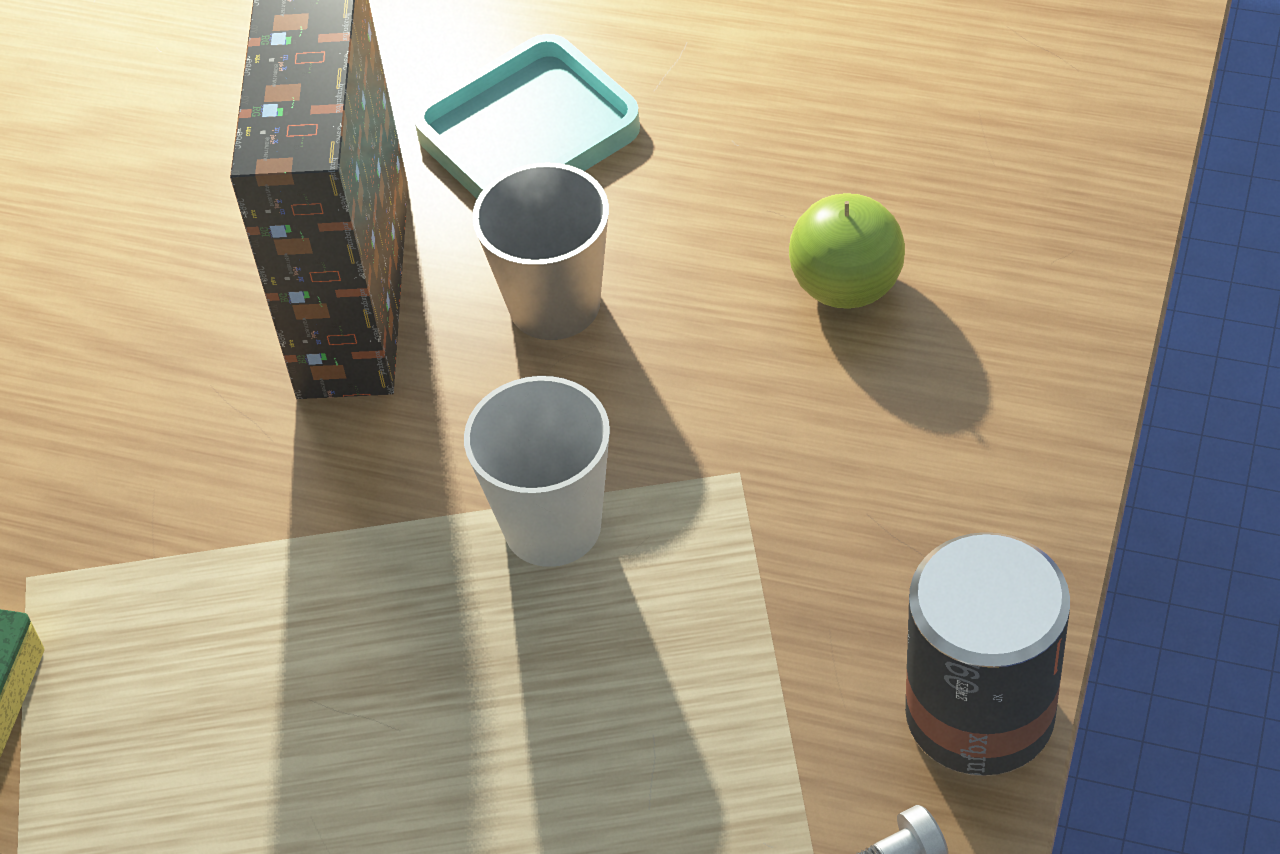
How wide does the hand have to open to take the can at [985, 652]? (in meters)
The span of the can at [985, 652] from edge to edge is 0.07 metres.
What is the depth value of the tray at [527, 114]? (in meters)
The tray at [527, 114] has a depth from the camera of 1.48 metres.
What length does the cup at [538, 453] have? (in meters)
Along its longest axis, the cup at [538, 453] measures 0.10 metres.
